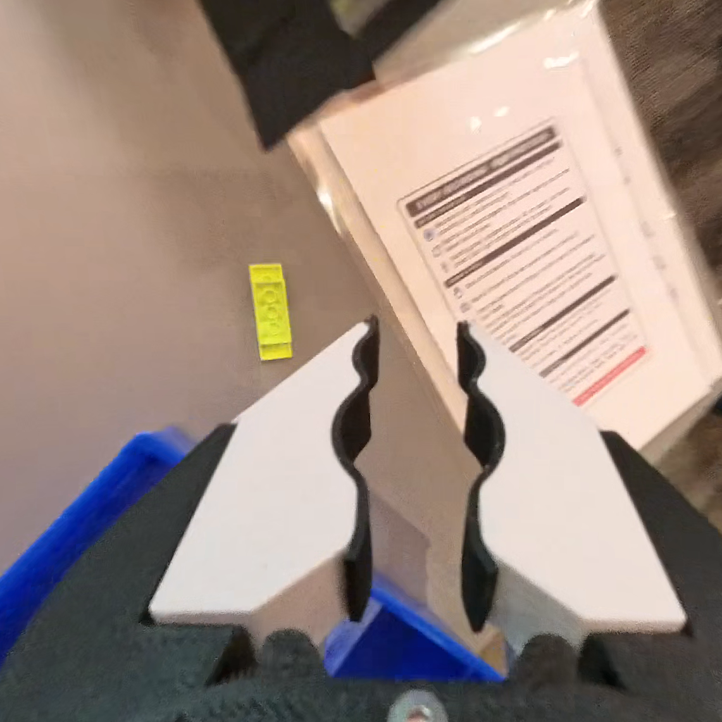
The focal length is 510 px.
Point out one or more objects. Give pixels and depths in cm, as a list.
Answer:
- yellow brick (272, 312): 26.7 cm
- blue bin (11, 585): 15.4 cm

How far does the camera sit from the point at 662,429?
34.7 cm

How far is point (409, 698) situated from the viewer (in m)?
0.051

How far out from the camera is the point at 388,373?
288 millimetres

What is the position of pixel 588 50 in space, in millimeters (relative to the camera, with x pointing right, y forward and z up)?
(148, 314, 199)

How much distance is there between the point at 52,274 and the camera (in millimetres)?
243

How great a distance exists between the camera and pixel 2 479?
0.242 m

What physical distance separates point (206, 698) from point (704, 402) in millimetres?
412

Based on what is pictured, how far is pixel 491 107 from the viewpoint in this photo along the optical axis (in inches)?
11.69

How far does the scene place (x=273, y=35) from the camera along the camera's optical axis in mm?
109

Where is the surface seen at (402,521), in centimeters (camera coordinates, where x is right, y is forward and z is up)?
(2.7, 29.5, -9.4)

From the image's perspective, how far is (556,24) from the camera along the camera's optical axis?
12.07 inches

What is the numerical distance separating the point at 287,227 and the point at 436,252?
84 mm
